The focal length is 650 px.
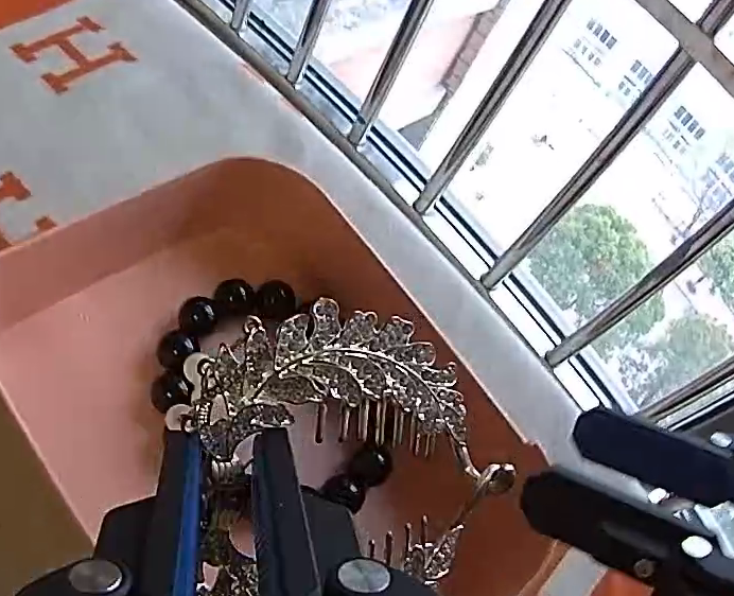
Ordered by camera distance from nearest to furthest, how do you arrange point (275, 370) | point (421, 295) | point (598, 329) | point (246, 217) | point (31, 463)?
point (275, 370)
point (31, 463)
point (246, 217)
point (421, 295)
point (598, 329)

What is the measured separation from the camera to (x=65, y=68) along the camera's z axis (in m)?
0.270

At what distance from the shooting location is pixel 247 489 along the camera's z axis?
124mm

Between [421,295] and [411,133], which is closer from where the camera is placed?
[421,295]

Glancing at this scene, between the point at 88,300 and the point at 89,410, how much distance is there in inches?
1.68

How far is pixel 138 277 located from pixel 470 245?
0.562 m

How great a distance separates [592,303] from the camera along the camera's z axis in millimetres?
671

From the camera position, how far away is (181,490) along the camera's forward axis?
0.316 feet

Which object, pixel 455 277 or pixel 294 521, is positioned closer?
pixel 294 521

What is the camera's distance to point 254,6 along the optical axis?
0.799m

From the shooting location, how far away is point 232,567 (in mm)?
120

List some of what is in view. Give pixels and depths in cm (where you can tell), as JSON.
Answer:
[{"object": "black bead bracelet", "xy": [217, 303]}, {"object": "silver leaf-shaped hair comb", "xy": [324, 372], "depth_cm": 13.0}, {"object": "pink tray", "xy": [68, 332], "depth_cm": 21.2}]

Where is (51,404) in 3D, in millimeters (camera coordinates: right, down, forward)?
(-104, 37, 198)

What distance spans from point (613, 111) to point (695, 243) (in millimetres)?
136

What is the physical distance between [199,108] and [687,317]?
512mm

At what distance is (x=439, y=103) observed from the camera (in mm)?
691

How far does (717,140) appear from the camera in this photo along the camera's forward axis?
48.4 centimetres

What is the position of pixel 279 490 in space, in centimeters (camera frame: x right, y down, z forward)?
(-1.3, 3.1, 10.1)
